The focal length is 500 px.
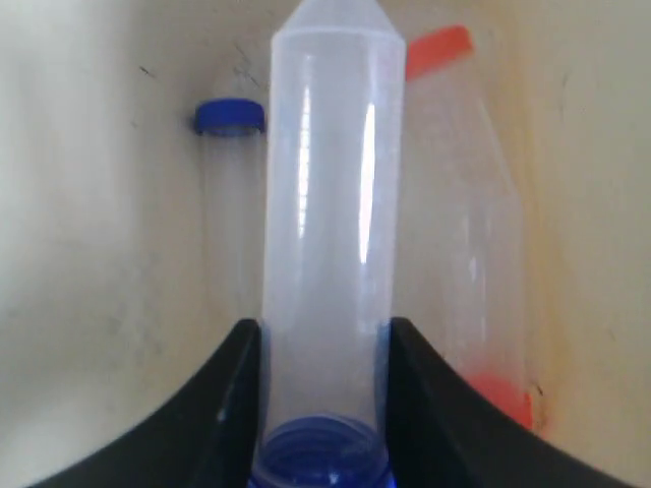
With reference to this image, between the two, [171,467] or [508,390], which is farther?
[508,390]

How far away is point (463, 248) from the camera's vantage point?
0.243 metres

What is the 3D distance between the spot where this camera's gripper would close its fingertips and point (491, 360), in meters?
0.141

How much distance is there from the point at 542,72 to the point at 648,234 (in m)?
0.092

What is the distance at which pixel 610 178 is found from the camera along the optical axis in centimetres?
24.1

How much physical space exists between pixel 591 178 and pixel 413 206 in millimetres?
85

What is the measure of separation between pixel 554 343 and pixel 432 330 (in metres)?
0.055

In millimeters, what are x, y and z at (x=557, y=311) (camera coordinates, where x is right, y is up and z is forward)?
(109, -42, 235)

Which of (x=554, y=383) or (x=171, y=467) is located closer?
(x=171, y=467)

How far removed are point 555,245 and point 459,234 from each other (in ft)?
0.146

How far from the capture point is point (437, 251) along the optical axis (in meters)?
0.244

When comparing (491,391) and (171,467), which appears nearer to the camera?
(171,467)

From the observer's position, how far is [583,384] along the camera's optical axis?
229mm

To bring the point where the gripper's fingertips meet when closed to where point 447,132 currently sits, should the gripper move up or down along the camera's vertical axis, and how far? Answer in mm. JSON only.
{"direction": "up", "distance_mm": 77}

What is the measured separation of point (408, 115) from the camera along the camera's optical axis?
0.844ft

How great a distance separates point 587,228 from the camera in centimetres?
23.9

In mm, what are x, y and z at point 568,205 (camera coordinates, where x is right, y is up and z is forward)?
(117, 8, 241)

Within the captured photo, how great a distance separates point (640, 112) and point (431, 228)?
11.4 cm

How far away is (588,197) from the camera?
0.241 m

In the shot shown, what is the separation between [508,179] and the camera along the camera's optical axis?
245mm

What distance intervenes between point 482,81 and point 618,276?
113 millimetres

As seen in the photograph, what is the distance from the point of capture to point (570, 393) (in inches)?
9.02

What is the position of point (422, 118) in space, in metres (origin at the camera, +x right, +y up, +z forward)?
(0.050, 0.053, 0.256)

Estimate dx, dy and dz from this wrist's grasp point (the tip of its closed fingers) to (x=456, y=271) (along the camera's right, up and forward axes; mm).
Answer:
(64, 8, 121)

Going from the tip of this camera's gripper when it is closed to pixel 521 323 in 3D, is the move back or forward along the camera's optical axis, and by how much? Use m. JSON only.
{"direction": "forward", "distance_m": 0.114}
